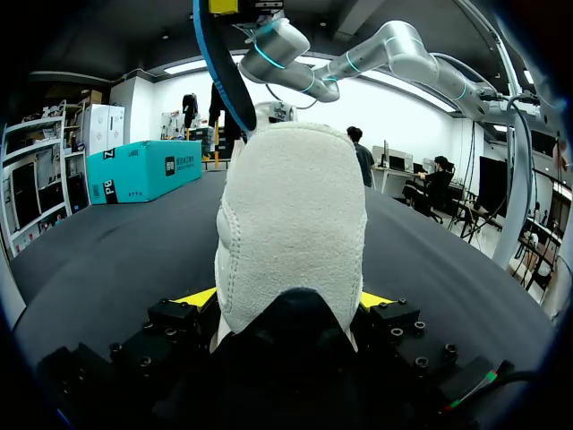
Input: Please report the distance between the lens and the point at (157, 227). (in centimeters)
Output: About 25 cm from the camera.
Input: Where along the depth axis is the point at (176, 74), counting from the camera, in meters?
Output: Approximately 2.40 m.
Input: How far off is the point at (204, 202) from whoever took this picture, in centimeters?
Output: Approximately 40 cm.
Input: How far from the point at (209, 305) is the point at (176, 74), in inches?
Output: Straight line: 166 in.
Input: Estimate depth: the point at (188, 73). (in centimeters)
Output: Close to 245 cm.
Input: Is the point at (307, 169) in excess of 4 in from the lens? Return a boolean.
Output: false
